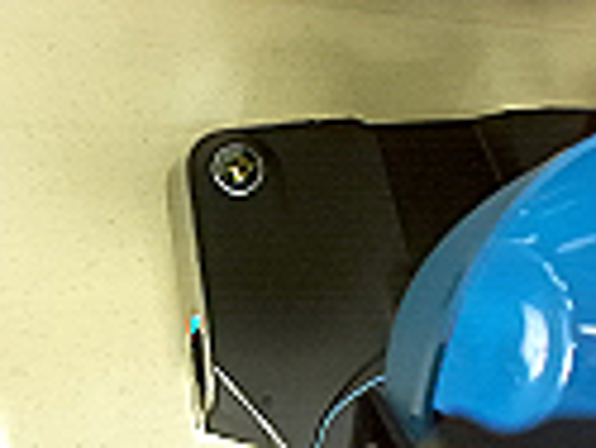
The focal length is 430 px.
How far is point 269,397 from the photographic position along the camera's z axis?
409mm

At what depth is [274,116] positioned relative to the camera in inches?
31.99

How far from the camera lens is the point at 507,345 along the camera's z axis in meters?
0.172

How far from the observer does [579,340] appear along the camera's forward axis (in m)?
0.177

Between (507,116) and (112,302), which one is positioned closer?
(507,116)

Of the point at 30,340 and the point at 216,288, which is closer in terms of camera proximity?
the point at 216,288

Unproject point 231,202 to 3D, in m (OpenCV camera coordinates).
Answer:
(-0.070, -0.023, 0.459)

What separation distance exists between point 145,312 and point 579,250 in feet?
2.181

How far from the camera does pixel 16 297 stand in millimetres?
686

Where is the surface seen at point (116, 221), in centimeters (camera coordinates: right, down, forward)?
(-29.9, -0.4, 72.8)

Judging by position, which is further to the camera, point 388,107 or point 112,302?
point 388,107

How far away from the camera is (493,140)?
58.2cm

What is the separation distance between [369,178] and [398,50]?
0.528 meters

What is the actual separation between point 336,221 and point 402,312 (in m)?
0.325

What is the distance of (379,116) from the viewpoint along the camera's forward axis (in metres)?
0.862

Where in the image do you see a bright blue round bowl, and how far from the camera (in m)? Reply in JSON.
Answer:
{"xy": [584, 288], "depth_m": 0.176}

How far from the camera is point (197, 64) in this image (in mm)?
799

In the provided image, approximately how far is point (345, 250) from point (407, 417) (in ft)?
1.145
